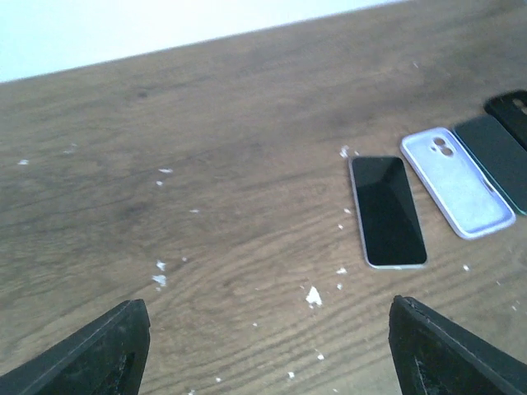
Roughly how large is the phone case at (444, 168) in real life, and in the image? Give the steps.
Physical size ≈ 15.7 cm
Edges: (418, 133), (492, 232)
Apparent size = √((492 - 418)² + (232 - 133)²) = 124 px
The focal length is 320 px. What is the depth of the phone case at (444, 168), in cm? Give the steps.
Depth = focal length · physical size / apparent size = 320 · 15.7 / 124 = 40.5 cm
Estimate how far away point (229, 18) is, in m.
0.522
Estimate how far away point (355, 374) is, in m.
0.306
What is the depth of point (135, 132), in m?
0.439
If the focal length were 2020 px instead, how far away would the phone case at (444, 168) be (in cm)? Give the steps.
Depth = focal length · physical size / apparent size = 2020 · 15.7 / 124 = 255.8 cm
